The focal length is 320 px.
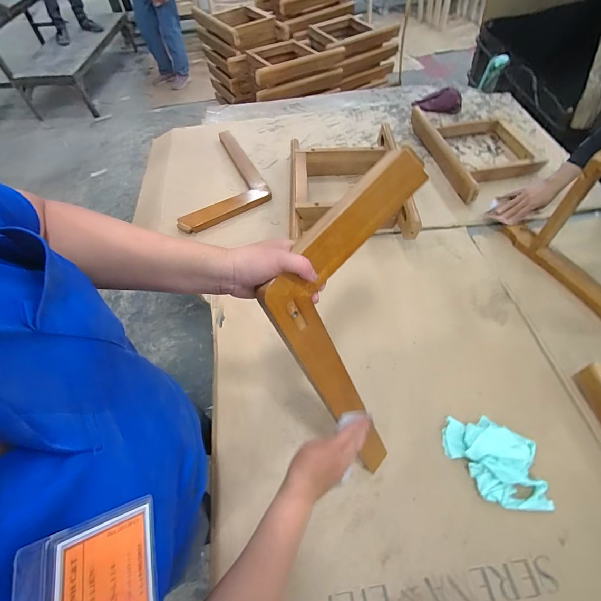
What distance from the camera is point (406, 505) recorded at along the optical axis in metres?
0.573

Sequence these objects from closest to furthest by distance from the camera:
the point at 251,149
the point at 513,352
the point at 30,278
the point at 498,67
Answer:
the point at 30,278 < the point at 513,352 < the point at 251,149 < the point at 498,67

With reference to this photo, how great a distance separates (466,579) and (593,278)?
28.41 inches

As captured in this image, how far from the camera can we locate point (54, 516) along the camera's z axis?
0.576 feet

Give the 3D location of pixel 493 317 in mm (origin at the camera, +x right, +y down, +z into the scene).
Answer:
(466, 40, 765)

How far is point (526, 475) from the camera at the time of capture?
22.16 inches

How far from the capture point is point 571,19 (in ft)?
5.592

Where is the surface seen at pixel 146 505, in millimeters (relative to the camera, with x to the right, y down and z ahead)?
(-103, 138, 213)

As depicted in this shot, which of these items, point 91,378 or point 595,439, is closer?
point 91,378

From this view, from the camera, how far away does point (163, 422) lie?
11.90 inches

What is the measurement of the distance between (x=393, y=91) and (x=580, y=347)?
1271mm

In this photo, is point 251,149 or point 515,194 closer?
point 515,194

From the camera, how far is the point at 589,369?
2.096ft

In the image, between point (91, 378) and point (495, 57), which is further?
point (495, 57)

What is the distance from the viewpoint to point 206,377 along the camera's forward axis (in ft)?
4.592

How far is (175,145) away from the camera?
1.347 metres

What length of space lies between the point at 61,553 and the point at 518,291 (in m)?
0.947

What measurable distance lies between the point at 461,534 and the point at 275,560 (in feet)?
1.218

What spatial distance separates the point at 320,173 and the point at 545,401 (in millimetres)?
886

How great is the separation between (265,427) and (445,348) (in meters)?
0.435

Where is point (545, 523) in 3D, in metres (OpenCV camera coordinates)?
(0.423, 0.385, 0.547)

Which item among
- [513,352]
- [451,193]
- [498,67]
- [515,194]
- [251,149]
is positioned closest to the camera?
[513,352]

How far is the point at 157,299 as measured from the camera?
5.515ft
